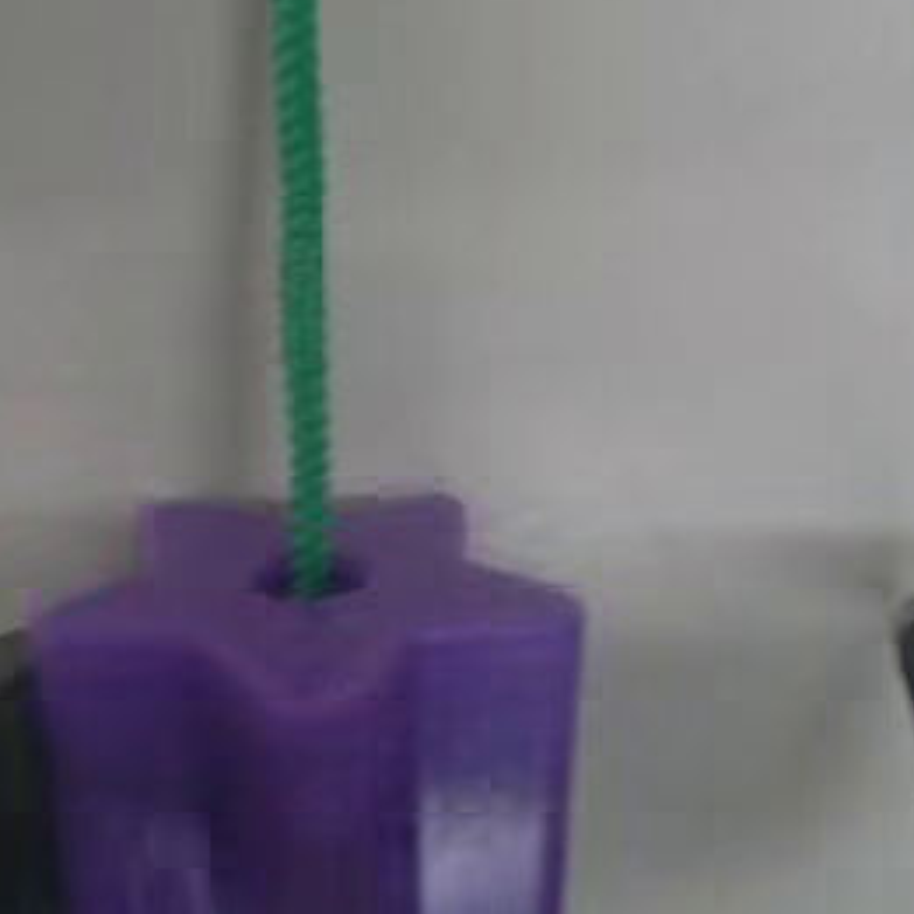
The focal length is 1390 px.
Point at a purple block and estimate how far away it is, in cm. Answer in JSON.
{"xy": [302, 793], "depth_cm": 7.7}
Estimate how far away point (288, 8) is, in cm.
8.4
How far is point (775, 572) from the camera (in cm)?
10.2
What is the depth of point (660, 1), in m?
0.087
